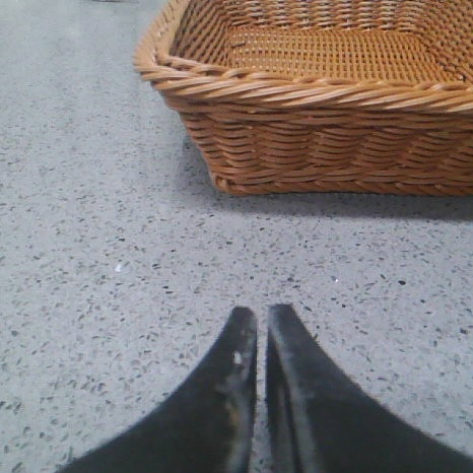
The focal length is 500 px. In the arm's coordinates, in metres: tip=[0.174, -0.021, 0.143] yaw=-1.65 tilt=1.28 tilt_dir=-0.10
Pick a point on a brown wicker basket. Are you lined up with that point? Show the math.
Brown wicker basket: pixel (414, 96)
Where the gripper would land if lowered straight down: (244, 461)
Offset right in the image ≈ 0.054 m
Offset up in the image ≈ 0.101 m
Image right, in the arm's axes = (cos(yaw), sin(yaw)) = (cos(-1.65), sin(-1.65)) = (-0.079, -0.997)
Image up, in the arm's axes = (-sin(yaw), cos(yaw)) = (0.997, -0.079)
Move = offset right × image right + offset up × image up = 0.054 × (-0.079, -0.997) + 0.101 × (0.997, -0.079) = (0.096, -0.062) m
Goal = tip + move = (0.174, -0.021) + (0.096, -0.062) = (0.270, -0.083) m
Distance to move = √(0.096² + (-0.062)²) = 0.114 m
Lined up (within 0.02 m)? 0.114 ≥ 0.02, so no
